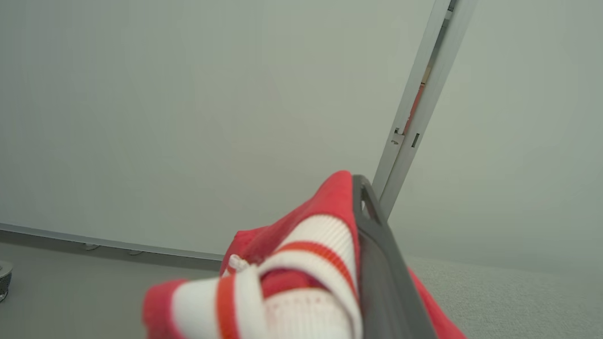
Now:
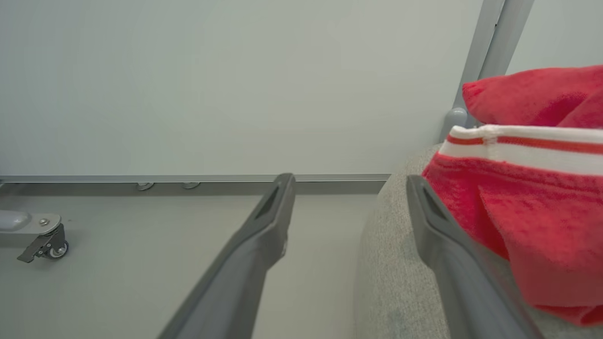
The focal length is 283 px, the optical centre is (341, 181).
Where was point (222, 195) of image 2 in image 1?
[162, 265]
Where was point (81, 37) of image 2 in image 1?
[90, 133]
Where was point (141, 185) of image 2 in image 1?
[87, 246]
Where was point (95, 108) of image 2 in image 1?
[78, 181]
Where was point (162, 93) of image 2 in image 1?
[140, 181]
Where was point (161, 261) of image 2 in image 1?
[94, 320]
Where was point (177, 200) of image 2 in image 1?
[119, 264]
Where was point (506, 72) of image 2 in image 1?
[392, 208]
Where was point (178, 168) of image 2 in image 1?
[132, 239]
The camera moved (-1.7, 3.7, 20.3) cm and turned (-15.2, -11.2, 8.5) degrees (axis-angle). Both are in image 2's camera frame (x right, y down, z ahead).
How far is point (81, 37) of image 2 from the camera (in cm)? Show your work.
Match in image 1: (90, 133)
Lens distortion: too large to triangulate
Depth ≈ 42.6 cm
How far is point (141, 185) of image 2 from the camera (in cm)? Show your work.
Match in image 1: (87, 246)
Lens distortion: too large to triangulate
Depth ≈ 68.6 cm
